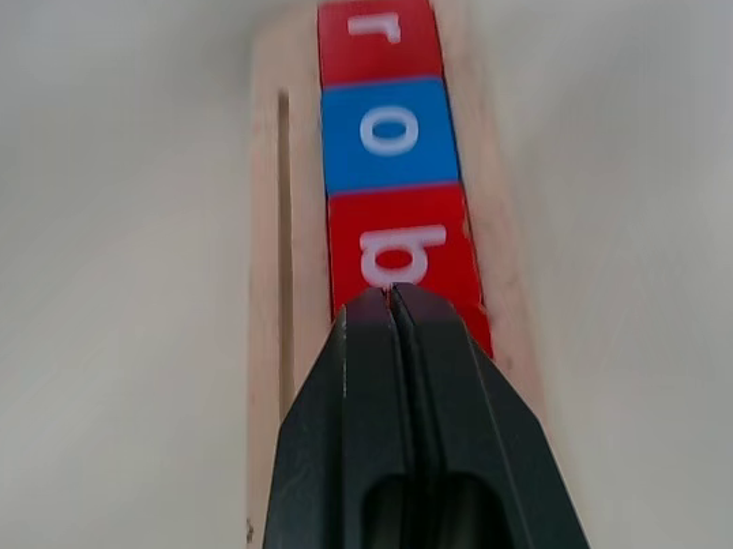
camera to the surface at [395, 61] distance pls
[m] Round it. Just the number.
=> 0.14
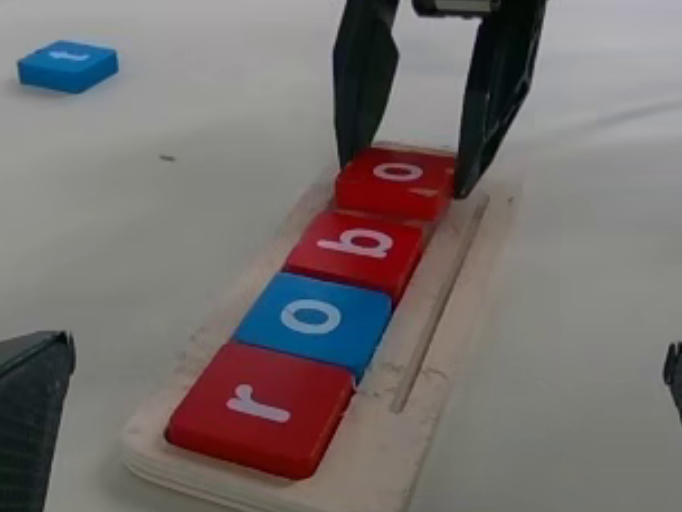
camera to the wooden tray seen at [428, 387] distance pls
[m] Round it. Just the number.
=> 0.19
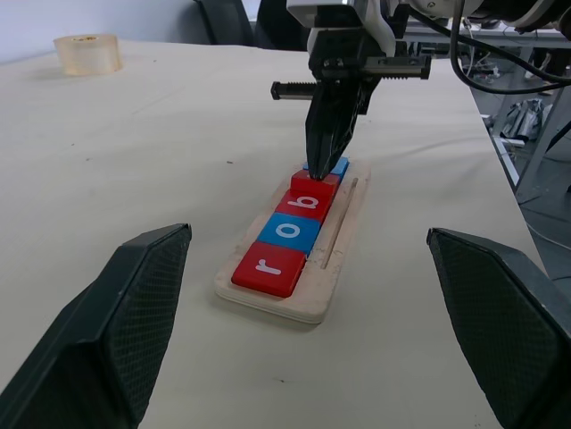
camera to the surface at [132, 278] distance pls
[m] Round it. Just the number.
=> 0.07
